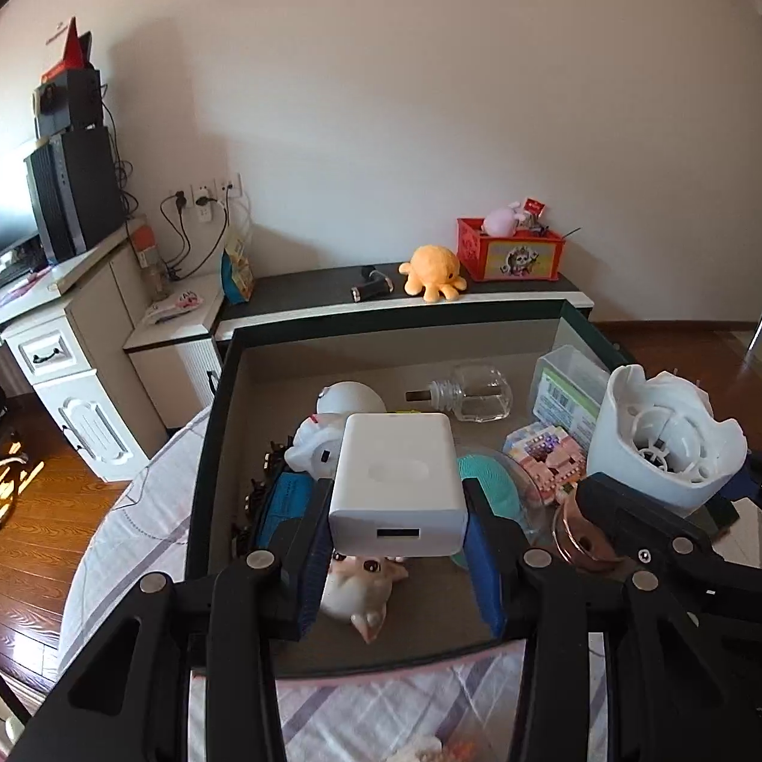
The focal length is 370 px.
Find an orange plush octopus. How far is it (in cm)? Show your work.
Position in the image: (433, 271)
Edges: (404, 282), (460, 268)
Size in pixels = √((460 − 404)² + (282 − 268)²) = 58 px
Real size ≈ 17.1 cm
Depth = focal length × real size / size in pixels = 370 × 17.1 / 58 = 109.1 cm
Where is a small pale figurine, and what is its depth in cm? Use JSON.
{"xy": [358, 590], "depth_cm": 14.3}
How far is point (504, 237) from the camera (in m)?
1.072
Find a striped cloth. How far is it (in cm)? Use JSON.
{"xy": [379, 707], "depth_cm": 12.9}
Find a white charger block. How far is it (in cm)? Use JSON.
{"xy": [397, 485], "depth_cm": 10.5}
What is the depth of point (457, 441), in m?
0.249
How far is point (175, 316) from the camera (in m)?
0.944
